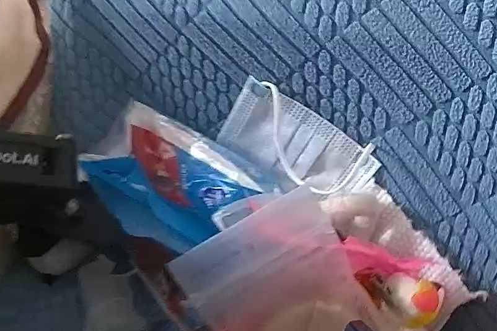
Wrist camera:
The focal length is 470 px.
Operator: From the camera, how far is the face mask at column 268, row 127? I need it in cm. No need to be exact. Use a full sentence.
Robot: The face mask at column 268, row 127 sits 26 cm from the camera.
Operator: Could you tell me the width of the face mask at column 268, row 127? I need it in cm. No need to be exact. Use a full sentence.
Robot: The estimated width of the face mask at column 268, row 127 is 4 cm.
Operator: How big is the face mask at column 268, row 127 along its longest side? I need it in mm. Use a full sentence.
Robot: Based on the photo, the length of the face mask at column 268, row 127 is estimated at 89 mm.
